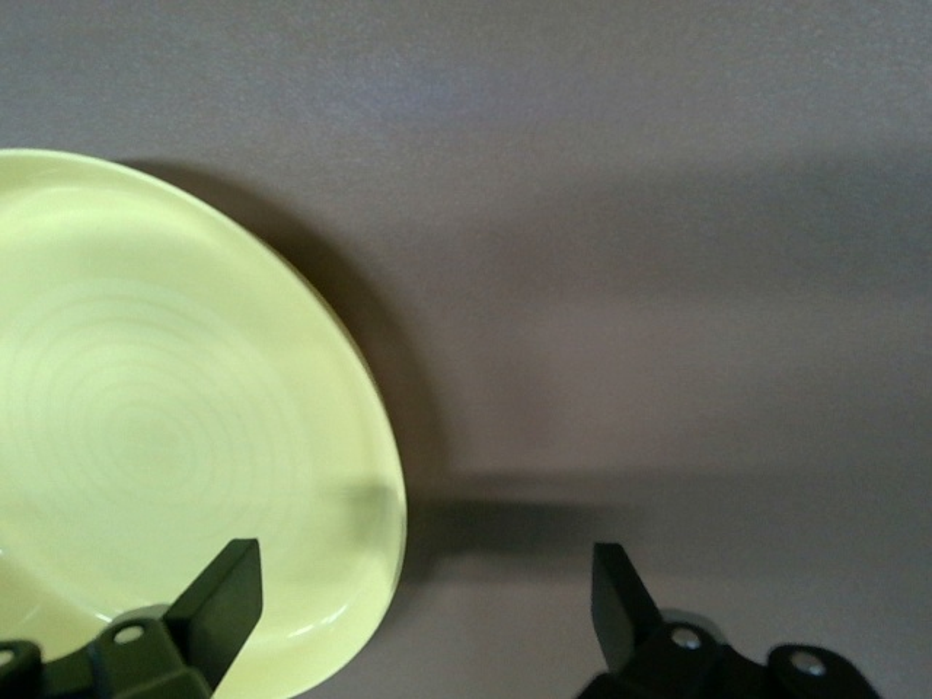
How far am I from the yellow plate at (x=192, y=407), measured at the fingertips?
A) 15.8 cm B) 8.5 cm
B) 8.5 cm
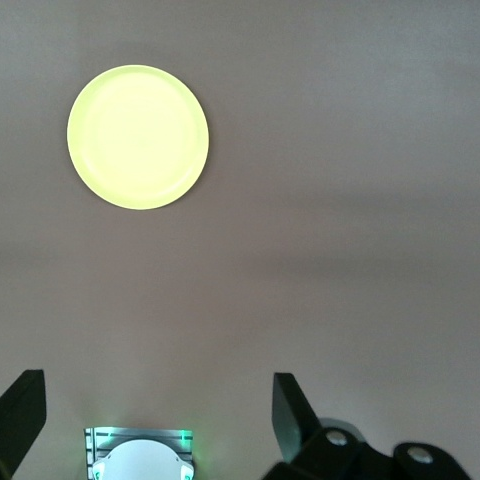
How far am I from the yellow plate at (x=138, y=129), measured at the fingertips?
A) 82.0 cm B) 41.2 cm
B) 41.2 cm
